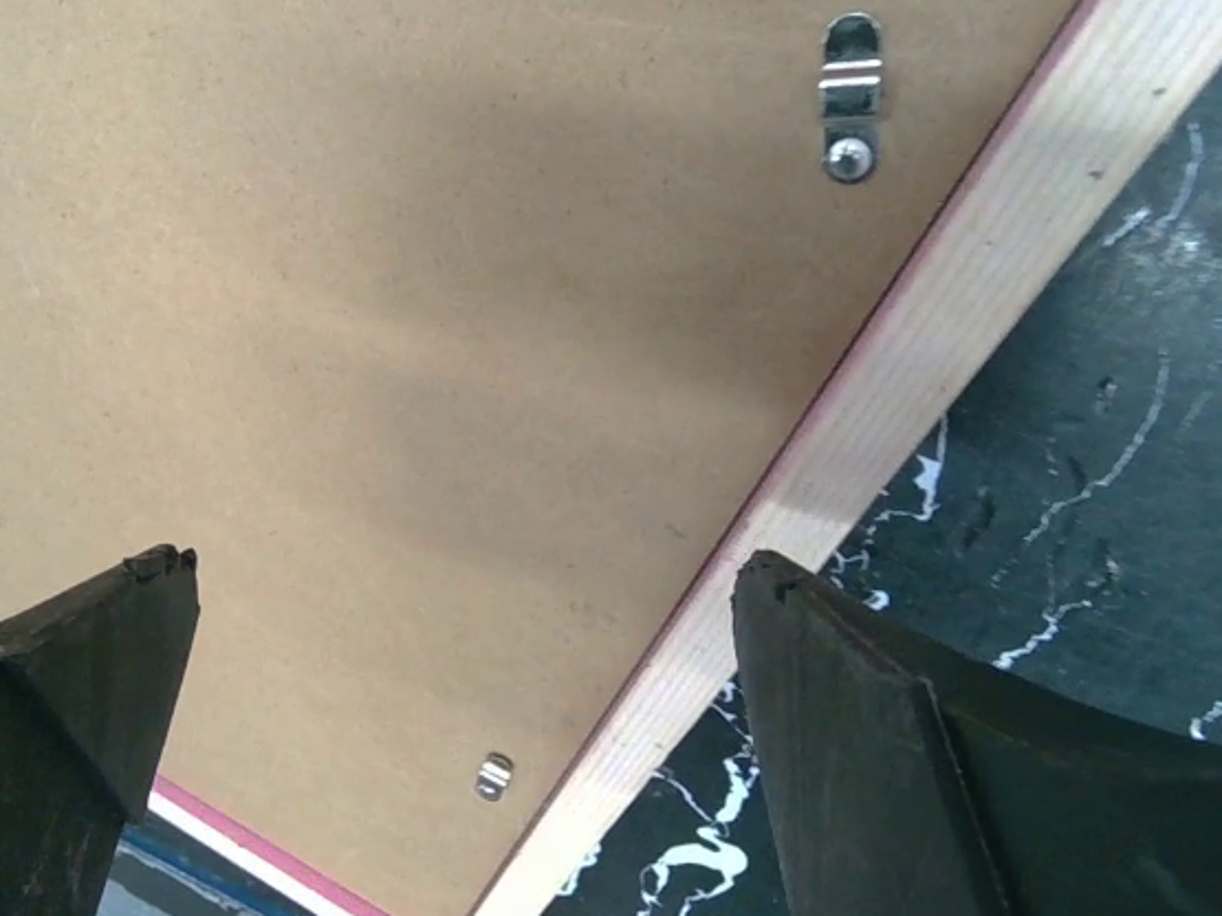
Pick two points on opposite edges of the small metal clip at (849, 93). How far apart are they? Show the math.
Physical size ≈ 2.4 cm
Edges: (849, 14), (849, 181)
Size in the image = 181 - 14 = 167 px
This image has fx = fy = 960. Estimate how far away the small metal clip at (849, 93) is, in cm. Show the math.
Distance from the camera = focal length · physical size / size in the image = 960 · 2.4 / 167 = 13.8 cm
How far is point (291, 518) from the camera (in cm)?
24.0
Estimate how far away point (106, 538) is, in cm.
27.7
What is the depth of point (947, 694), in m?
0.087
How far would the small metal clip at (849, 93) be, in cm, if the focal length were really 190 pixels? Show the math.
Distance from the camera = focal length · physical size / size in the image = 190 · 2.4 / 167 = 2.7 cm
